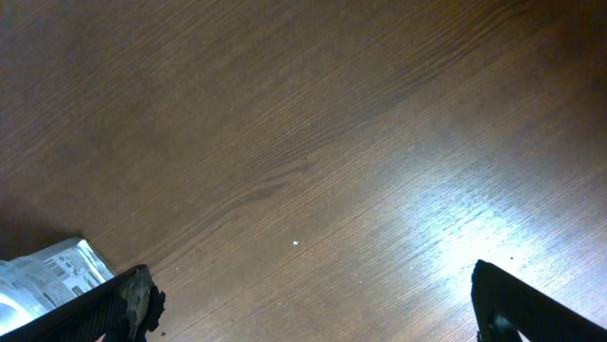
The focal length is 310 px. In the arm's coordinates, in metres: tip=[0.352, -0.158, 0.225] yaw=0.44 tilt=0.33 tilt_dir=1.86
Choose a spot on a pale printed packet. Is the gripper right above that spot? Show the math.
Pale printed packet: pixel (47, 271)
Spot straight below the gripper: (291, 180)
Error right in the image: about -0.208 m
Error up in the image: about -0.069 m
Image right, in the arm's axes = (cos(yaw), sin(yaw)) = (cos(0.44), sin(0.44)) = (0.905, 0.426)
Image up, in the arm's axes = (-sin(yaw), cos(yaw)) = (-0.426, 0.905)
Move = error right * image right + error up * image up = -0.208 * (0.905, 0.426) + (-0.069) * (-0.426, 0.905) = (-0.159, -0.151) m
Goal = tip + move = (0.352, -0.158) + (-0.159, -0.151) = (0.193, -0.309) m
Distance to move = sqrt((-0.159)^2 + (-0.151)^2) = 0.219 m
Lined up (within 0.02 m)? 0.219 >= 0.02, so no
